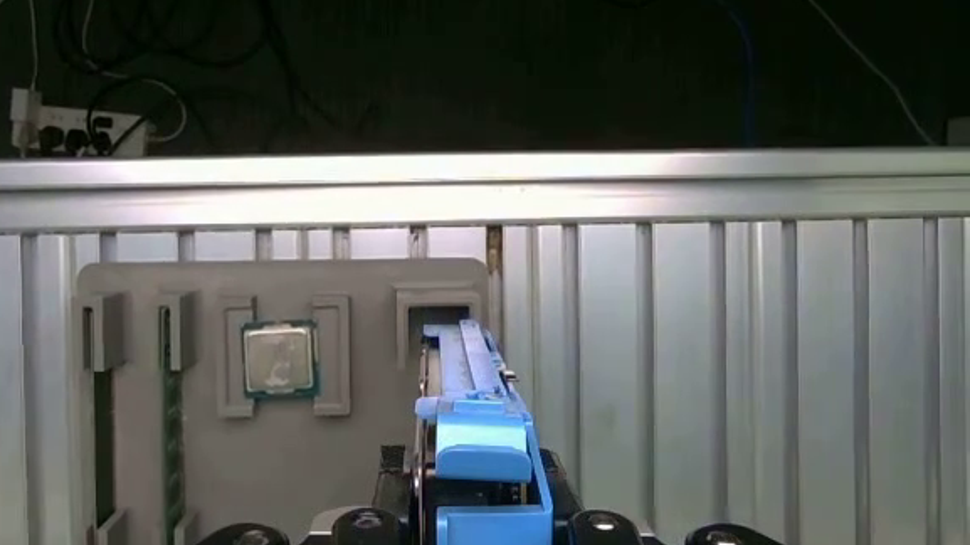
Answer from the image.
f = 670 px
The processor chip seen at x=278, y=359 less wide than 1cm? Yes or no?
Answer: no
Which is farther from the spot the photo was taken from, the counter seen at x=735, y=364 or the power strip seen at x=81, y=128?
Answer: power strip
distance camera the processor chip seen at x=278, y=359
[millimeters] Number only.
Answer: 325
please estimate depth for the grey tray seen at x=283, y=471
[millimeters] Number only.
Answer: 338
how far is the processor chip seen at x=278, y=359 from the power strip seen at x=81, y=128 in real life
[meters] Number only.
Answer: 1.00
